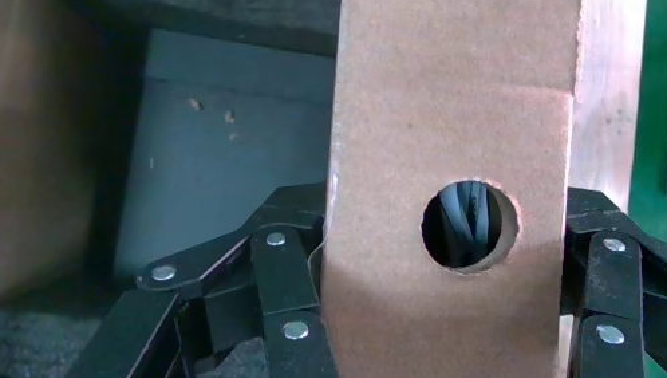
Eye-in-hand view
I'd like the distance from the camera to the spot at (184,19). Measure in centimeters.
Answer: 43.2 cm
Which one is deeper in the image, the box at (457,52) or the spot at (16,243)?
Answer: the spot at (16,243)
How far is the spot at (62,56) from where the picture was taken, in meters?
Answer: 0.444 m
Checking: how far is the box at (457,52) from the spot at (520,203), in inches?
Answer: 1.3 in
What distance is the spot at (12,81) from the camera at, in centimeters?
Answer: 39.6 cm
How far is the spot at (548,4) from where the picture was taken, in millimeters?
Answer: 114 mm
